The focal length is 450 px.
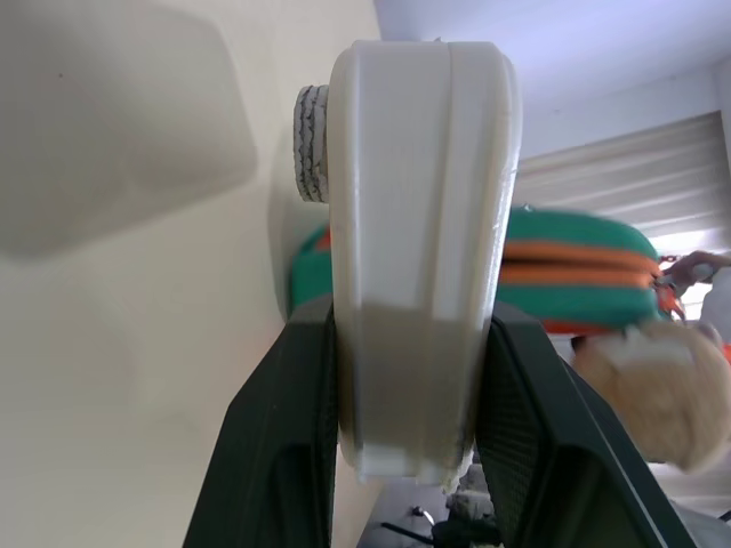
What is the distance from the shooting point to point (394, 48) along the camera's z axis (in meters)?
0.068

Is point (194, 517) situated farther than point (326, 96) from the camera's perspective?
No

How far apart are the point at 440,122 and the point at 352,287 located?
0.093ft

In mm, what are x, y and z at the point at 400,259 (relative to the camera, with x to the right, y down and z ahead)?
(5, -3, 69)

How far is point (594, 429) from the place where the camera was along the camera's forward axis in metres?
0.058

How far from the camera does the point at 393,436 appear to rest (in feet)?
0.262

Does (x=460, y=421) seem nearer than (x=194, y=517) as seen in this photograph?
No

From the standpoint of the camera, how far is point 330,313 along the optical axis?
0.078 metres

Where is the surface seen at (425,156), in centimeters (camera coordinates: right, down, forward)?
(0.9, -1.8, 6.7)

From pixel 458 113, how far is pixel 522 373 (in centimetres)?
3.9

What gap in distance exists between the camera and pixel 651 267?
28.5cm

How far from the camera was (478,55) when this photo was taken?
67mm

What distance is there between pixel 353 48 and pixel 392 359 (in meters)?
0.049

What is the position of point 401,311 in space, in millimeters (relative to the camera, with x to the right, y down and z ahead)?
(6, 5, 71)

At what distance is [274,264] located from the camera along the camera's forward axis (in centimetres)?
28.3

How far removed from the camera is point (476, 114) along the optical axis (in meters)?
0.066

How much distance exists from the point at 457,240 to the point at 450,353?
1.8 centimetres

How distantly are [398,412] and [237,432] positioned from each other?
0.029 m

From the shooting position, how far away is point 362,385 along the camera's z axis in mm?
76

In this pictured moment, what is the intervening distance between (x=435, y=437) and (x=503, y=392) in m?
0.018
